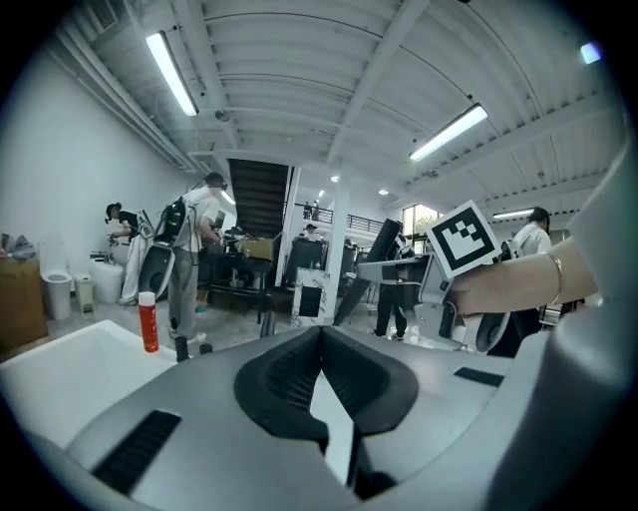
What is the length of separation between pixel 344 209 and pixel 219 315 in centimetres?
297.4

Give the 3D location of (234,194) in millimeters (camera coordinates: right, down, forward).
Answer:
(-2395, -1623, 3739)

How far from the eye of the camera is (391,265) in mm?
203

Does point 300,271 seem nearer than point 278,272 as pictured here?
Yes

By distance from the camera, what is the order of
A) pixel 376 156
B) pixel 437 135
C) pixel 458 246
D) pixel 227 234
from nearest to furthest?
pixel 458 246, pixel 437 135, pixel 376 156, pixel 227 234

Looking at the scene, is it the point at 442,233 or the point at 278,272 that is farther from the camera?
the point at 278,272

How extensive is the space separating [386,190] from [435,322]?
3889mm

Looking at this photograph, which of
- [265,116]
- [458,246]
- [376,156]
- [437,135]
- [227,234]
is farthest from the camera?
[227,234]

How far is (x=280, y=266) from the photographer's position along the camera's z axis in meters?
2.928

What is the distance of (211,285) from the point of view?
7.251 ft

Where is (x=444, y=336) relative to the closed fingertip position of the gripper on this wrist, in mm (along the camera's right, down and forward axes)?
(150, 55, 36)

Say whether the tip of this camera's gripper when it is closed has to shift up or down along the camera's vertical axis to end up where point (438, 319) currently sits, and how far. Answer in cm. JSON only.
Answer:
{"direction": "down", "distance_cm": 3.3}

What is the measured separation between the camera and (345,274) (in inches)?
127.49

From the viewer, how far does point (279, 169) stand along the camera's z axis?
3.302 meters

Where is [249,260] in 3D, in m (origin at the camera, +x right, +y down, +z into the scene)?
(-1.055, 0.134, 2.127)

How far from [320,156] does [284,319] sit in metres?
3.260

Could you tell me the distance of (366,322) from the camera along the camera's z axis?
9.172ft

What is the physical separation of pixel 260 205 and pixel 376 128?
3.458 m

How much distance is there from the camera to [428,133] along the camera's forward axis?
1755 millimetres

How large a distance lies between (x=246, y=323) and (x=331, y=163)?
337.7 centimetres

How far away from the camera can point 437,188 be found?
324.5 centimetres

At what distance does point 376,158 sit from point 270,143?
7.261 feet

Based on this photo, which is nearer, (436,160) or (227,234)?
(436,160)

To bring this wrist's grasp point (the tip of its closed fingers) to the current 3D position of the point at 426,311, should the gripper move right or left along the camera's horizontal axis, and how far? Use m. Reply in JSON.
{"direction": "right", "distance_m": 0.131}

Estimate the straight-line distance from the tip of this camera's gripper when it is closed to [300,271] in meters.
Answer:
2.166

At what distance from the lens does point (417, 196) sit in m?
3.508

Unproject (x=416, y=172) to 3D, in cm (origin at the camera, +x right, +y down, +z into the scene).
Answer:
(219.5, -183.4, 288.1)
